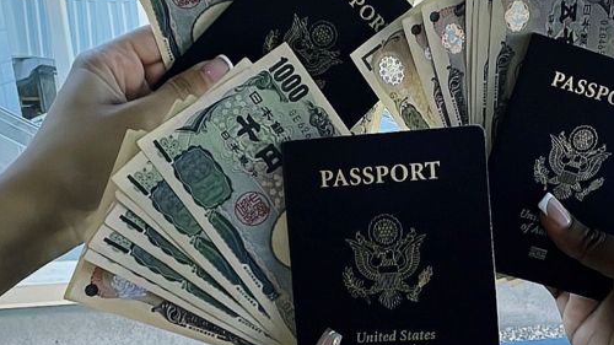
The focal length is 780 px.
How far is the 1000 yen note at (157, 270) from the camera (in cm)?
34.1
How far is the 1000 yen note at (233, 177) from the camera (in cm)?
34.0
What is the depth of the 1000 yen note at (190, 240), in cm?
34.1
